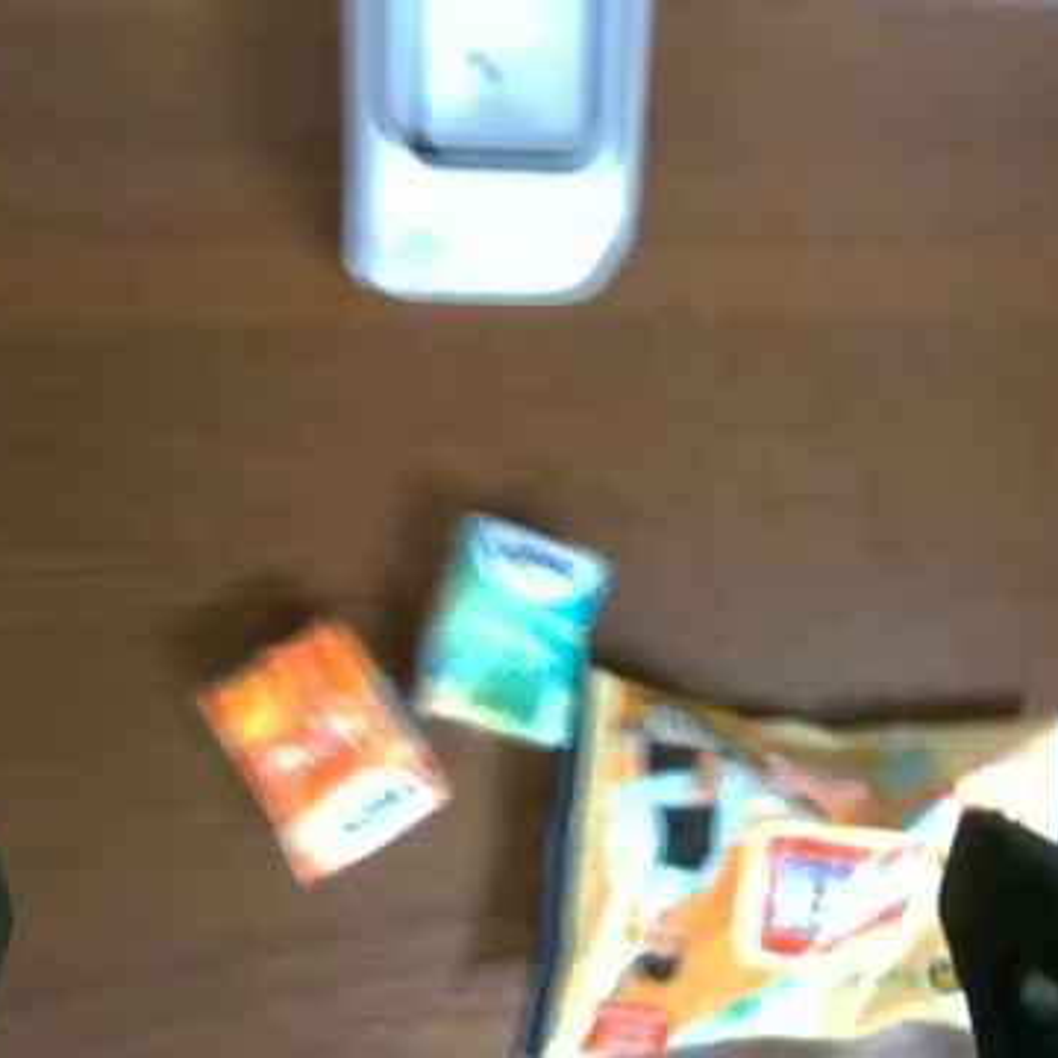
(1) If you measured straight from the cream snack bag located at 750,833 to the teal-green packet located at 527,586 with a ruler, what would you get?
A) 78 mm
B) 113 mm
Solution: B) 113 mm
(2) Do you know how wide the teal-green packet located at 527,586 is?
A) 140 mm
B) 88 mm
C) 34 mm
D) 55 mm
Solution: D) 55 mm
